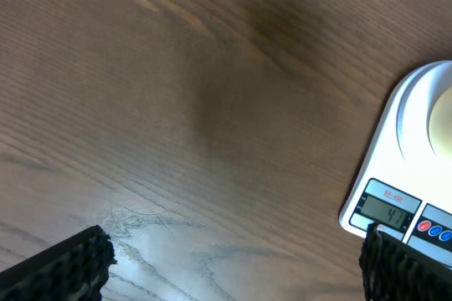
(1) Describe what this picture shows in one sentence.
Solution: A white digital kitchen scale with a pale, round object on it sits at the right edge of a brown wooden table, with two black gripper fingers visible at the bottom.
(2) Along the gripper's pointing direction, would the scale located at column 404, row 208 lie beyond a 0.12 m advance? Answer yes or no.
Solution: Yes.
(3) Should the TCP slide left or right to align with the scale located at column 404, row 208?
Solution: Right.
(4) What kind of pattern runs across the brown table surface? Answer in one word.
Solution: Woodgrain
